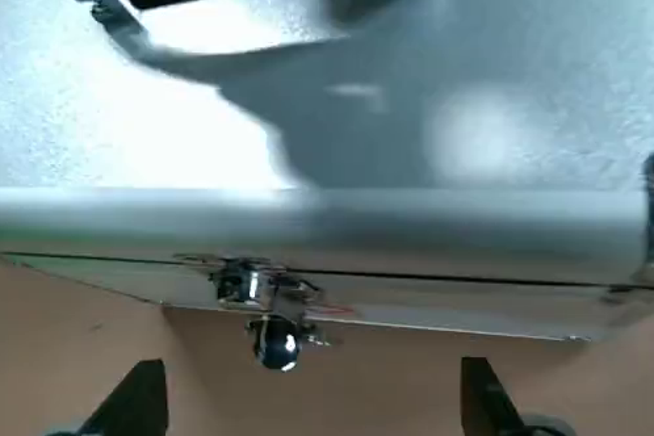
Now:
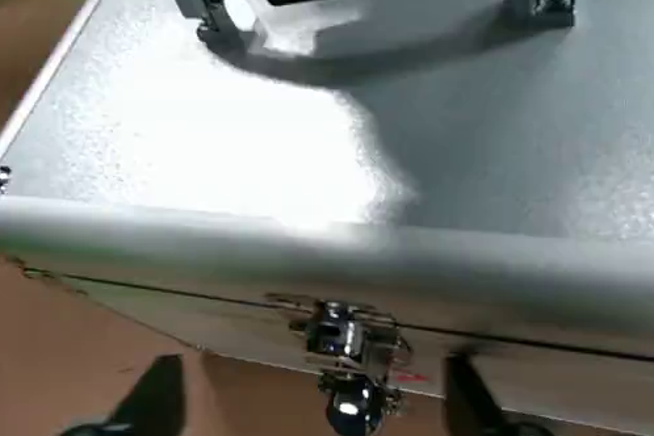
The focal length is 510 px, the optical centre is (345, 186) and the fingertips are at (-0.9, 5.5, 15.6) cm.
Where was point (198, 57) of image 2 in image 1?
[97, 38]
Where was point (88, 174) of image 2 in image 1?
[5, 160]
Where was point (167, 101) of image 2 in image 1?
[71, 85]
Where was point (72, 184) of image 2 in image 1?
out of view
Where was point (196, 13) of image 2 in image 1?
out of view
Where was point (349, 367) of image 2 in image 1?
[258, 310]
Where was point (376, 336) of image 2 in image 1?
[279, 282]
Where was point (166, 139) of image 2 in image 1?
[73, 122]
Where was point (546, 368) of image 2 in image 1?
[439, 294]
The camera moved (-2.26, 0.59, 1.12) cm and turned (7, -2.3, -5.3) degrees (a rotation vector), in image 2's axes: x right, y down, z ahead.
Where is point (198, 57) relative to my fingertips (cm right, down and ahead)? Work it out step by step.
Match in image 1: (97, 38)
Lens distortion: small
Without the rotation = (97, 38) rotated by (-7, 2.3, 5.3) degrees = (140, 85)
Parallax in x = 140 − 198 = -58 px
Pixels from centre = 140 − 345 = -205 px
Depth = (focal length × move right − pixels from centre × move ahead) / parallax = (510 × (-2.26) − (-205) × 1.12) / (-58) = (-1152.6 − (-229.6)) / (-58) = -923 / (-58) = 15.9 cm
Right of the camera = (x − centre x) × depth / focal length = (198 − 345) × 15.9 / 510 = -4.6 cm
Down from the camera = (y − centre y) × depth / focal length = (57 − 186) × 15.9 / 510 = -4.0 cm
Offset = (right, down, depth) − fingertips = (-4.6, -4.0, 15.9) − (-0.9, 5.5, 15.6) = (-3.7, -9.5, 0.3) cm
Between the fingers? no
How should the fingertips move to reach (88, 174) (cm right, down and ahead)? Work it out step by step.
Match in image 1: (5, 160)
Lens distortion: small
Without the rotation = (5, 160) rotated by (-7, 2.3, 5.3) degrees = (35, 193)
Parallax in x = 35 − 88 = -53 px
Pixels from centre = 35 − 345 = -310 px
Depth = (focal length × move right − pixels from centre × move ahead) / parallax = (510 × (-2.26) − (-310) × 1.12) / (-53) = (-1152.6 − (-347.2)) / (-53) = -805.4 / (-53) = 15.2 cm
Right of the camera = (x − centre x) × depth / focal length = (88 − 345) × 15.2 / 510 = -7.7 cm
Down from the camera = (y − centre y) × depth / focal length = (174 − 186) × 15.2 / 510 = -0.4 cm
Offset = (right, down, depth) − fingertips = (-7.7, -0.4, 15.2) − (-0.9, 5.5, 15.6) = (-6.8, -5.9, -0.4) cm
Between the fingers? no
